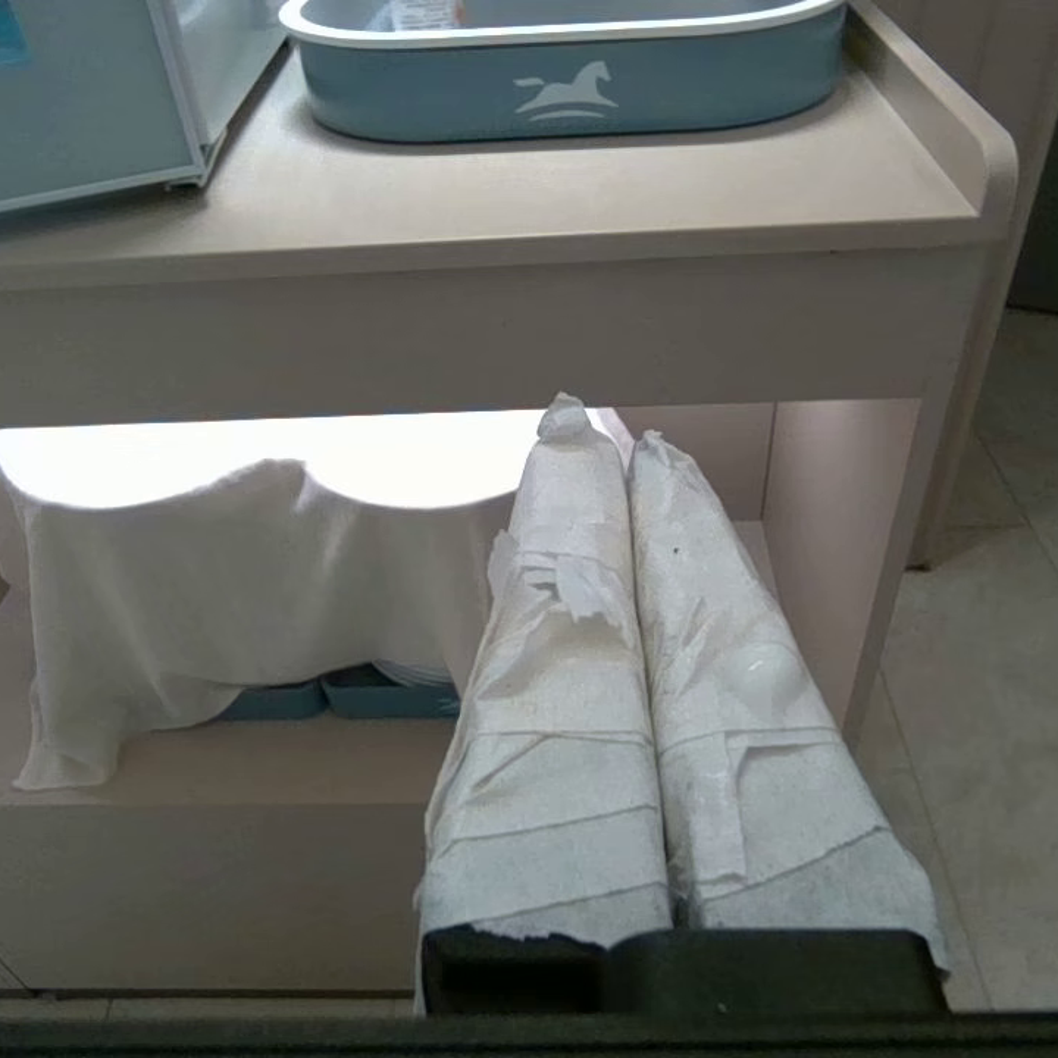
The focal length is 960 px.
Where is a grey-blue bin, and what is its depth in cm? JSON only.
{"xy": [559, 68], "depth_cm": 52.5}
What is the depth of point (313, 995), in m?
1.046
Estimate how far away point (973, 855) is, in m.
1.146
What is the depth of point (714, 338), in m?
0.496
